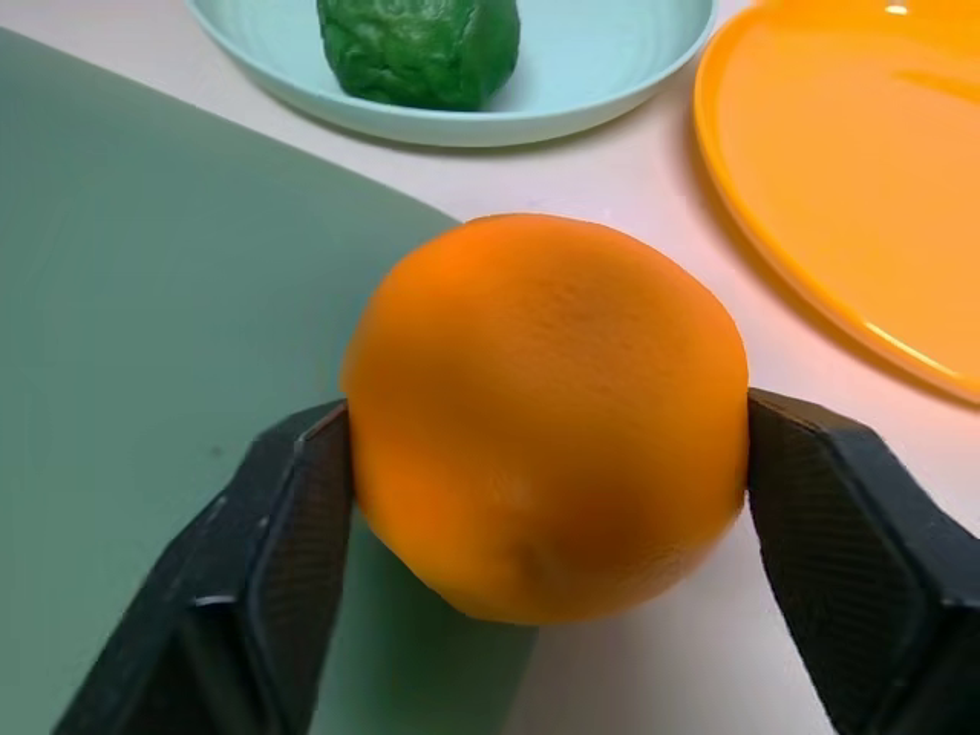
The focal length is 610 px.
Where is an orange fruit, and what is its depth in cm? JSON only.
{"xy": [545, 382], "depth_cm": 8.1}
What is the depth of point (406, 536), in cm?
8.6
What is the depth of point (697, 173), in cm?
20.1
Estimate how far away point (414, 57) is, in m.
0.173
